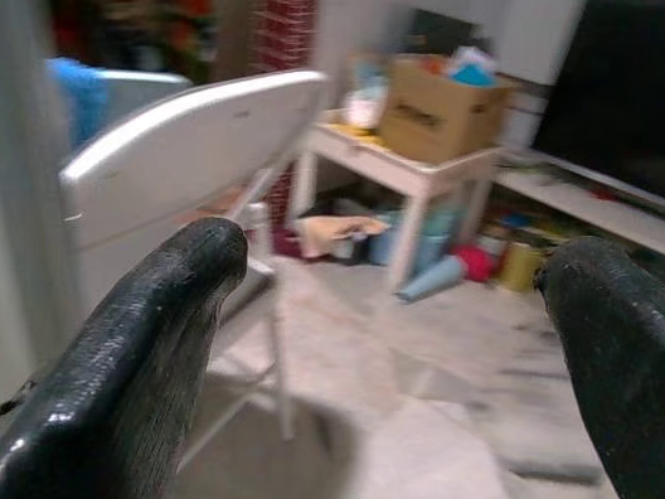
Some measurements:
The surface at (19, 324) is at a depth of 34.7 centimeters.
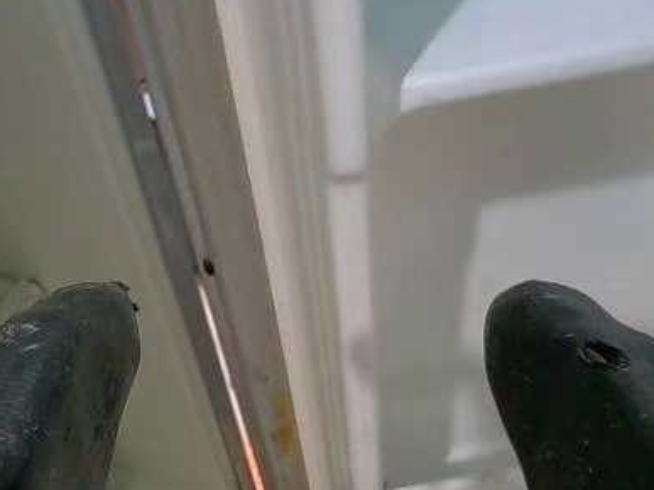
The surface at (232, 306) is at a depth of 34.4 centimeters.
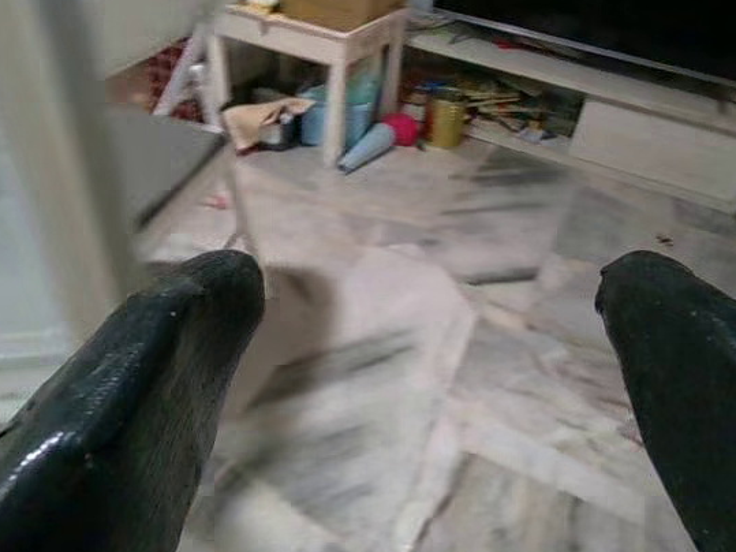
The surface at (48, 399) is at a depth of 6.2 centimeters.
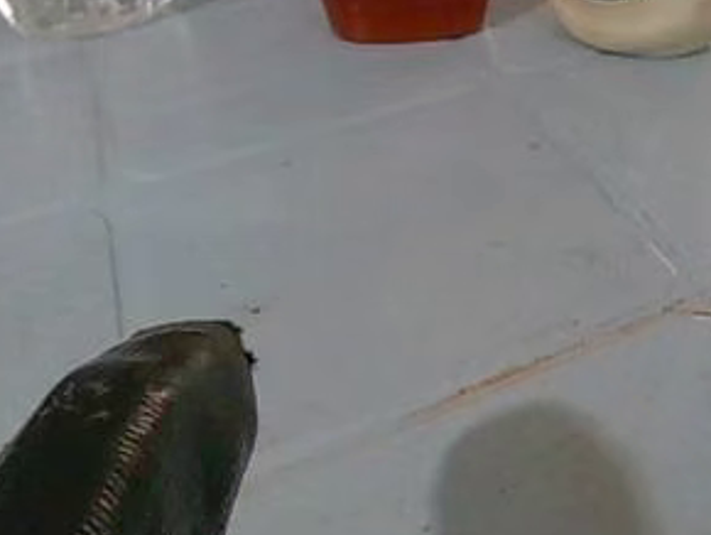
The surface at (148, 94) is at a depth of 31.1 centimeters.
